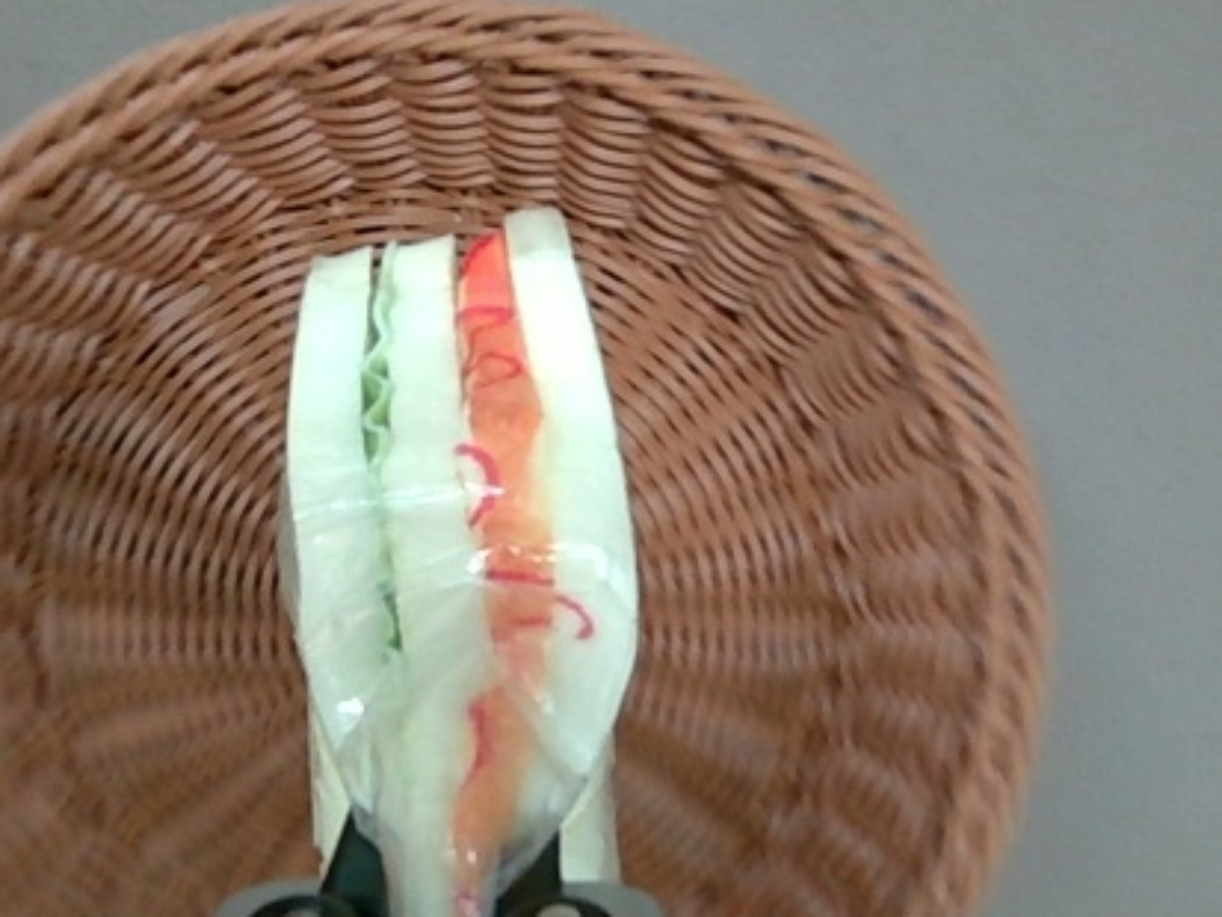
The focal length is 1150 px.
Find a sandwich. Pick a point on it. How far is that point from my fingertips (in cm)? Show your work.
Where the fingertips would meet: at (464, 832), depth ≈ 16.3 cm
Sandwich: at (460, 599), depth ≈ 14.6 cm
Forward = object depth - fingertip depth = 14.6 - 16.3 = -1.7 cm
Right of the fingertips ≈ 0.1 cm
Down from the fingertips ≈ -3.5 cm
Straight-line distance = √(forward² + right² + down²) = √((-1.7)² + 0.1² + (-3.5)²) = 3.9 cm
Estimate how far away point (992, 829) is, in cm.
26.5
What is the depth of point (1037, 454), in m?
0.320
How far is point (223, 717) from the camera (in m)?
0.308
